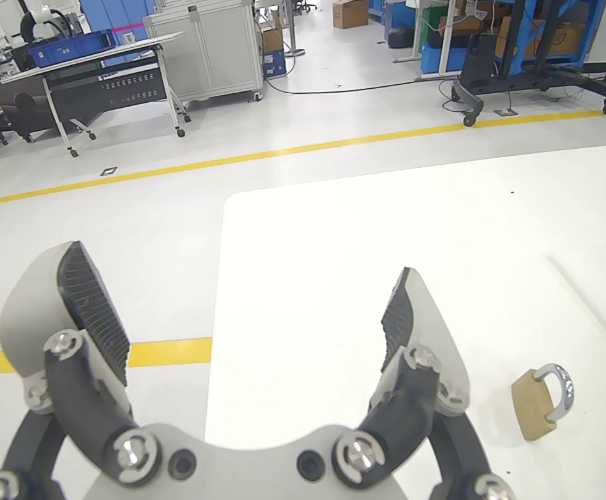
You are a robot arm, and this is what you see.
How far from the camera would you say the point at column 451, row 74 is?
9.4 ft
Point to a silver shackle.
column 568, row 386
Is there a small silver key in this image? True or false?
false
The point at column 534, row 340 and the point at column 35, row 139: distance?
14.3 ft
